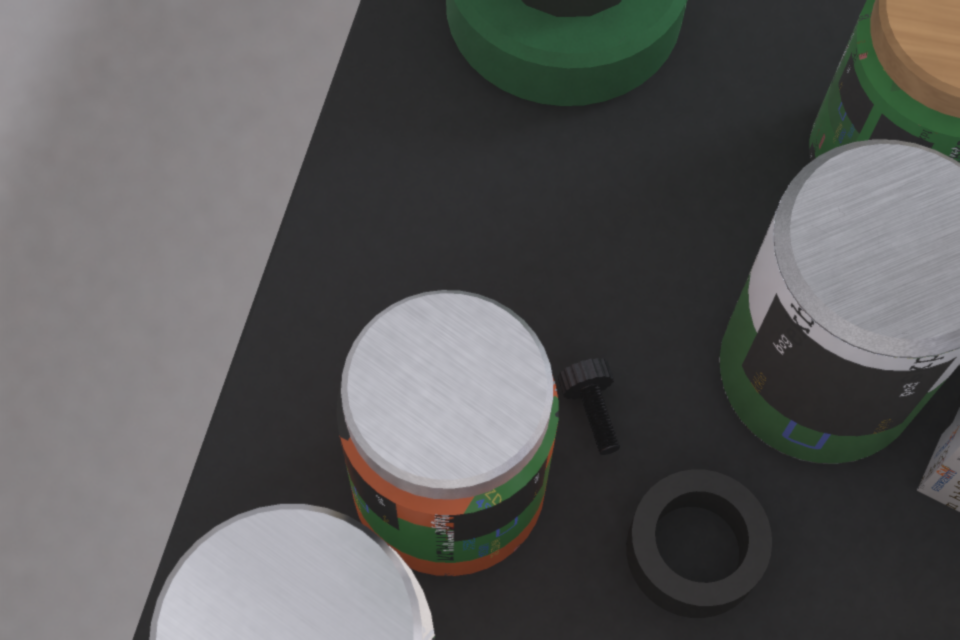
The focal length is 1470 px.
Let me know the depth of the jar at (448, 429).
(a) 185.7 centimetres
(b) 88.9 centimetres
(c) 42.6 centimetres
c

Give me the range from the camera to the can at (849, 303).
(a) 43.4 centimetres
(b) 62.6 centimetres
a

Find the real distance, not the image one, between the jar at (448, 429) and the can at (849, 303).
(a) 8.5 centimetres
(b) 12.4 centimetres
b

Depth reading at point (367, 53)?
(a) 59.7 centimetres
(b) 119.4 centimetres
a

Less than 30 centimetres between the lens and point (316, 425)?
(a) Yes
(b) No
b

